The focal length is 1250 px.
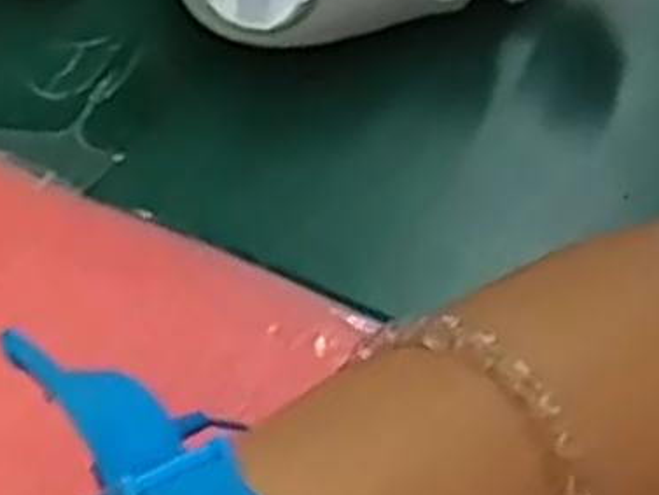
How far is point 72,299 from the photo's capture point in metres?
0.384

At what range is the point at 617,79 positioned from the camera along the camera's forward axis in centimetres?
51.9

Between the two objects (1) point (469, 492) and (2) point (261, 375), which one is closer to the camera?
(1) point (469, 492)

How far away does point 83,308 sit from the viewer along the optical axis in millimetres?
383

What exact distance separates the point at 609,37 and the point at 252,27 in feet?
0.519

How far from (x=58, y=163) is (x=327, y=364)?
12.6cm

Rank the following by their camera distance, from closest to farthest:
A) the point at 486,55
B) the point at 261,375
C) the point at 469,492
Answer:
the point at 469,492 < the point at 261,375 < the point at 486,55

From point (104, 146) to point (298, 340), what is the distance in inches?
4.35

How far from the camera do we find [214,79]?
0.474 metres

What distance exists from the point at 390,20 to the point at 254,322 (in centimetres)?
14.1

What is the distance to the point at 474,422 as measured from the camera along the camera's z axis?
0.270m

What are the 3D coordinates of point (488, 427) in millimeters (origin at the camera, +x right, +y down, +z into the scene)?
(33, 37, 268)

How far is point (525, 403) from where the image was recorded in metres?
0.272

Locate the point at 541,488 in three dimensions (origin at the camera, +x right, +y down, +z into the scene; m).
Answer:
(0.043, 0.050, 0.266)

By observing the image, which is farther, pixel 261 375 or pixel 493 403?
pixel 261 375

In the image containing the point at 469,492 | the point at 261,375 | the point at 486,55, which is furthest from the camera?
the point at 486,55

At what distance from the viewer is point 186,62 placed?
473 mm

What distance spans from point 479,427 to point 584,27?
28.1 centimetres

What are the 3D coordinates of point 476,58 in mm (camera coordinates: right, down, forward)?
(56, -73, 491)

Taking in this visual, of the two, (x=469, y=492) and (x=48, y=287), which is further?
(x=48, y=287)

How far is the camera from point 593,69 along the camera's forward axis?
51.4 centimetres

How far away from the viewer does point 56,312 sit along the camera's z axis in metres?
0.383

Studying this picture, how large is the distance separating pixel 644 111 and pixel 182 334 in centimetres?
24.6
